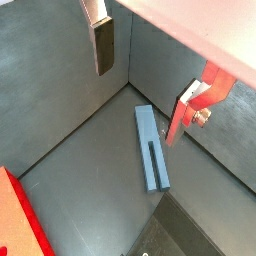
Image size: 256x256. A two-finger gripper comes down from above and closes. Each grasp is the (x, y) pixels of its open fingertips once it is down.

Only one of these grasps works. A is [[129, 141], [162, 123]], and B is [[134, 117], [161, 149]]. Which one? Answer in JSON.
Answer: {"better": "A", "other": "too_narrow"}

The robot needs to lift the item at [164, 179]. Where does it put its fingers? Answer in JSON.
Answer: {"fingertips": [[134, 147], [163, 143]]}

